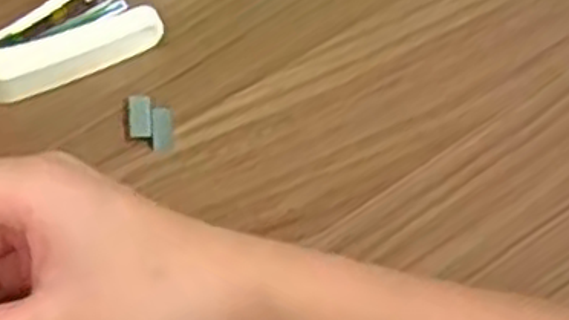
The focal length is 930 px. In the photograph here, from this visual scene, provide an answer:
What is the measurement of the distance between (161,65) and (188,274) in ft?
0.511

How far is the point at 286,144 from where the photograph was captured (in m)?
0.421

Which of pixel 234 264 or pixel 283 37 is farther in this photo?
pixel 283 37

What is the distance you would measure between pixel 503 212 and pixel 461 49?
88mm

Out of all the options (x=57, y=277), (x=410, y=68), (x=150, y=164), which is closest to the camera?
(x=57, y=277)

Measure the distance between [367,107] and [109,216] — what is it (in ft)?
0.551

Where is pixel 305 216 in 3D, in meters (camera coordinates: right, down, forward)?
(0.008, 0.024, 0.402)

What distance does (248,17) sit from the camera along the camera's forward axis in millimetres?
462

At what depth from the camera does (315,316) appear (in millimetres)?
307

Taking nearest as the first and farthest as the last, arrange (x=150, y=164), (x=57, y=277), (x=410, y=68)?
(x=57, y=277), (x=150, y=164), (x=410, y=68)

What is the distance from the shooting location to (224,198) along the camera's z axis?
0.401 meters

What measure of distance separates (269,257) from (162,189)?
3.98 inches

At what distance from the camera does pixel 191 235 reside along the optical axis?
0.314m

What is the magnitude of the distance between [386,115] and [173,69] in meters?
0.101

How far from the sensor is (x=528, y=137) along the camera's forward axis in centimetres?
43.7

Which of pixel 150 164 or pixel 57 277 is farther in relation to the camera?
pixel 150 164

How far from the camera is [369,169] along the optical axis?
16.44 inches

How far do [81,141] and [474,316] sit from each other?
0.631ft

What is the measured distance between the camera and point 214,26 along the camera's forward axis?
456mm

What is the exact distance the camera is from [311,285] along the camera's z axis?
309 millimetres

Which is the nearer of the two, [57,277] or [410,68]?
[57,277]

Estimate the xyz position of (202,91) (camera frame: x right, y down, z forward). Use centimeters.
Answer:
(-3.8, -3.2, 43.2)

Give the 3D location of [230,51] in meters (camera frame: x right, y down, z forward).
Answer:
(-0.026, -0.052, 0.448)
